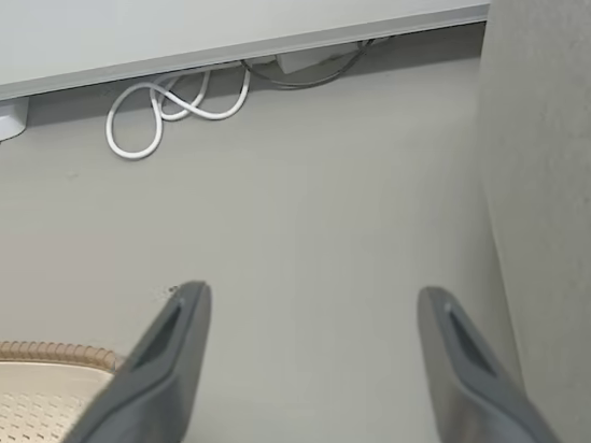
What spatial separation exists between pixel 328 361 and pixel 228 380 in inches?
3.49

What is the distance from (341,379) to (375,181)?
0.765ft

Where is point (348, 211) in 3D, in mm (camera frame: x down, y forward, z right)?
(-11, 555, 55)

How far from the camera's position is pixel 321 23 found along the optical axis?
641 mm

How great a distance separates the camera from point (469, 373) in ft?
0.246

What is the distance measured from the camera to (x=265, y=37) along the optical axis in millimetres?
653

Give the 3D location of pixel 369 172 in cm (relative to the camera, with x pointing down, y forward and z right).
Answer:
(-5.4, 58.6, 8.2)

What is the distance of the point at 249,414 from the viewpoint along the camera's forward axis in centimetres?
42.5

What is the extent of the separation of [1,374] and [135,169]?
1.217 feet

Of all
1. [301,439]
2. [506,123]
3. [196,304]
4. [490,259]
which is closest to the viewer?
[196,304]

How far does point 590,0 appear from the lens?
0.658 ft

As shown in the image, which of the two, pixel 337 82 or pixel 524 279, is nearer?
pixel 524 279

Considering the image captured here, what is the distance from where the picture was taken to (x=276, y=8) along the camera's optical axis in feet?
2.058

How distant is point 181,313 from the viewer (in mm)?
93

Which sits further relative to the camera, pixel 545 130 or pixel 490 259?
pixel 490 259

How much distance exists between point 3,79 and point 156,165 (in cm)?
23.4

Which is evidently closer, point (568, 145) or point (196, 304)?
point (196, 304)

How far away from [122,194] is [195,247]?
0.461ft

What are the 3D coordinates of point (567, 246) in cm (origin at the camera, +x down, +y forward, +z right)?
(1.0, 20.5, 10.9)

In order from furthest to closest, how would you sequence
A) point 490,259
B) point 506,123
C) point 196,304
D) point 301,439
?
point 490,259 > point 301,439 > point 506,123 > point 196,304

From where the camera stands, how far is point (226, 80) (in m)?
0.750

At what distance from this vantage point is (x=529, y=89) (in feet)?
0.847

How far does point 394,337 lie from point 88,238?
36.2 centimetres
